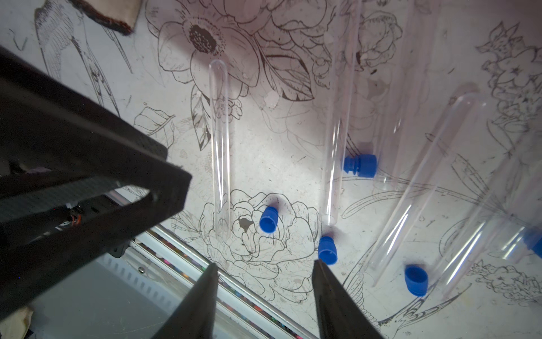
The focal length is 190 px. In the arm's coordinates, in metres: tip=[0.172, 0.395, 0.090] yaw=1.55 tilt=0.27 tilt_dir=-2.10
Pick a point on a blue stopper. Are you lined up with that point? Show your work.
Blue stopper: at (270, 215)
Going straight down, the gripper lands at: (289, 196)
Offset right in the image ≈ -0.014 m
Offset up in the image ≈ -0.009 m
Image right, in the arm's axes = (cos(yaw), sin(yaw)) = (cos(1.55), sin(1.55)) = (0.021, 1.000)
Image up, in the arm's axes = (-sin(yaw), cos(yaw)) = (-1.000, 0.021)
Move = offset right * image right + offset up * image up = -0.014 * (0.021, 1.000) + (-0.009) * (-1.000, 0.021) = (0.009, -0.014) m
Target = tip + move = (0.172, 0.395) + (0.009, -0.014) = (0.181, 0.381) m
Length of the move = sqrt(0.009^2 + (-0.014)^2) = 0.017 m
Lined up (within 0.02 m)? 0.017 < 0.02, so yes
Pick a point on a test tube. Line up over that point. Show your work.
Test tube: at (345, 28)
Going straight down, the gripper lands at: (289, 196)
Offset right in the image ≈ 0.031 m
Offset up in the image ≈ 0.117 m
Image right, in the arm's axes = (cos(yaw), sin(yaw)) = (cos(1.55), sin(1.55)) = (0.021, 1.000)
Image up, in the arm's axes = (-sin(yaw), cos(yaw)) = (-1.000, 0.021)
Move = offset right * image right + offset up * image up = 0.031 * (0.021, 1.000) + 0.117 * (-1.000, 0.021) = (-0.116, 0.033) m
Target = tip + move = (0.172, 0.395) + (-0.116, 0.033) = (0.056, 0.428) m
Length of the move = sqrt((-0.116)^2 + 0.033^2) = 0.121 m
Lined up to begin with (within 0.02 m)? 0.121 >= 0.02, so no
